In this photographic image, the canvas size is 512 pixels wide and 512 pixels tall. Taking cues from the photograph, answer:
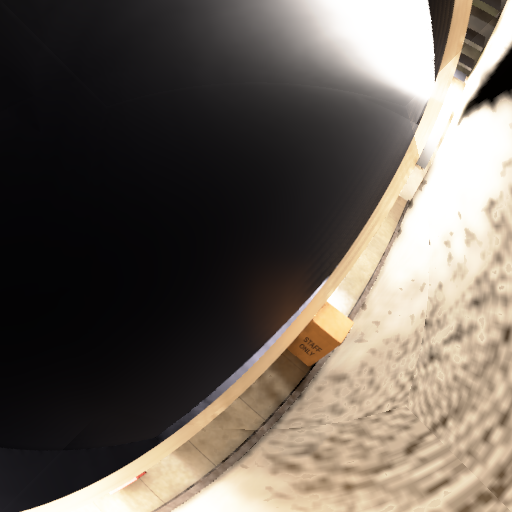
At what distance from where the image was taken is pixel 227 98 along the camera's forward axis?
183 mm

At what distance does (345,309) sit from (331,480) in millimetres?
2288

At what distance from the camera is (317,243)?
0.92m

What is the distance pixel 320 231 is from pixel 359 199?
505 millimetres

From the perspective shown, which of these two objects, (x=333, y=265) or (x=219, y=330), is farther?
(x=333, y=265)

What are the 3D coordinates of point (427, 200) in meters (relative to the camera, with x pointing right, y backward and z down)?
(2.375, -2.350, -0.768)

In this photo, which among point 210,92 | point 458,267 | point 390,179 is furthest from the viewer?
point 390,179

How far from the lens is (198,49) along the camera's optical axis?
12.3 cm

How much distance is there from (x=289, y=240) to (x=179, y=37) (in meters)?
0.54

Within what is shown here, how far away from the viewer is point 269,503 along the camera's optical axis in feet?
1.42

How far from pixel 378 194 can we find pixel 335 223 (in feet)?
4.38

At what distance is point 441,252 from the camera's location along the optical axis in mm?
942

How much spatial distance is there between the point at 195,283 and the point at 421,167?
702.3cm

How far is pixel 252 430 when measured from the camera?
145.5 centimetres

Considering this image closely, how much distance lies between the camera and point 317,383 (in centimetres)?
154.6

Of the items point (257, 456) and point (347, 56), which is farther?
point (257, 456)

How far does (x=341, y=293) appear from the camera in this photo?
2.65 metres

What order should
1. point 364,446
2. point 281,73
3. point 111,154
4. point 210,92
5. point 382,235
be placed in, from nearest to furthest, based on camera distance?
point 111,154, point 210,92, point 281,73, point 364,446, point 382,235

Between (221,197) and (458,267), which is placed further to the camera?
(458,267)

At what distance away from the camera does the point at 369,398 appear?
2.137 ft

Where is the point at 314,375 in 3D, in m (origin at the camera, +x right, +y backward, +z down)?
(0.536, -1.774, 1.094)

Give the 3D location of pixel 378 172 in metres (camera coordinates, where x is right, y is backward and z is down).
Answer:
(0.758, -1.156, -0.516)

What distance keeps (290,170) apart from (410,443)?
65.2cm
